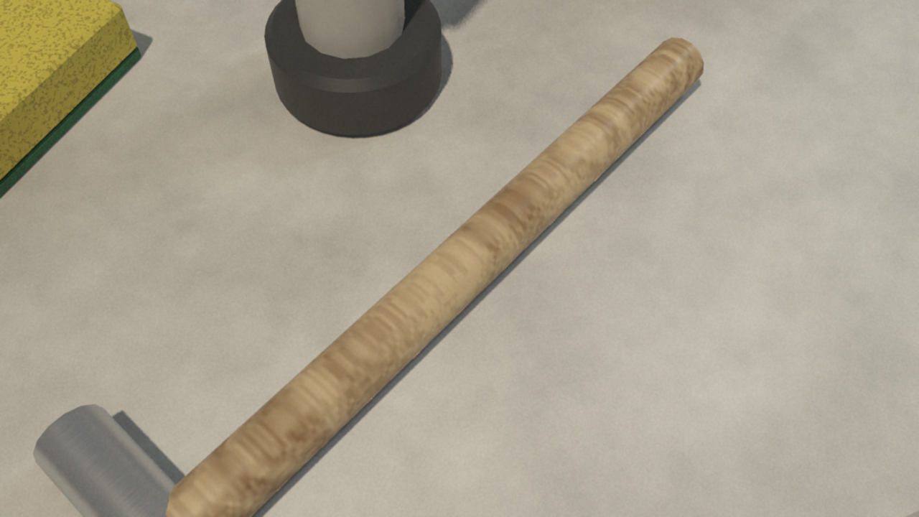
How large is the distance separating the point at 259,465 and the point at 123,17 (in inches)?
9.20

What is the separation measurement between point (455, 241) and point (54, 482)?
0.163 meters

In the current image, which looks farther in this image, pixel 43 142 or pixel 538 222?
pixel 43 142

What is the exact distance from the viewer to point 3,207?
1.156 feet

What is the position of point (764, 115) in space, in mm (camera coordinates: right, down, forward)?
(147, -68, 390)

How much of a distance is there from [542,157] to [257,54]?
16.2cm

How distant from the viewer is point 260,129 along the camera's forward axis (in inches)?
14.95

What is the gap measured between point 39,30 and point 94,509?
22.5 centimetres

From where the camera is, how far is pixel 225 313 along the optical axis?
325 mm

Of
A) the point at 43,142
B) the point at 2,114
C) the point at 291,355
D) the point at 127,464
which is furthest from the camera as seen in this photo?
the point at 43,142

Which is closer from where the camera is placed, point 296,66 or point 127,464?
point 127,464

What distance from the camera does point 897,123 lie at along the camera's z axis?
0.389 meters

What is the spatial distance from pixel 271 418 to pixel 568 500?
107 mm

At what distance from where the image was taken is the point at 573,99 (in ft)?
1.292

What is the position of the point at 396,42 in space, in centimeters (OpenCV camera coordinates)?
(-2.8, -9.6, 36.3)

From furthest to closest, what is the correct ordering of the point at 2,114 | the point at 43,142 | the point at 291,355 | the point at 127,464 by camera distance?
the point at 43,142, the point at 2,114, the point at 291,355, the point at 127,464

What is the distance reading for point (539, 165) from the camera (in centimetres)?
33.9

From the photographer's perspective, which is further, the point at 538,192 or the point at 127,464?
the point at 538,192

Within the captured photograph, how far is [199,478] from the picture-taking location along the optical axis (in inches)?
10.38

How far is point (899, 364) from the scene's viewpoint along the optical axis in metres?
0.318

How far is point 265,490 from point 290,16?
214mm

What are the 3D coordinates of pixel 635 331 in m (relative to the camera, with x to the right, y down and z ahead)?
(0.070, 0.029, 0.324)

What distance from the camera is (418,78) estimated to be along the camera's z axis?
0.363 metres
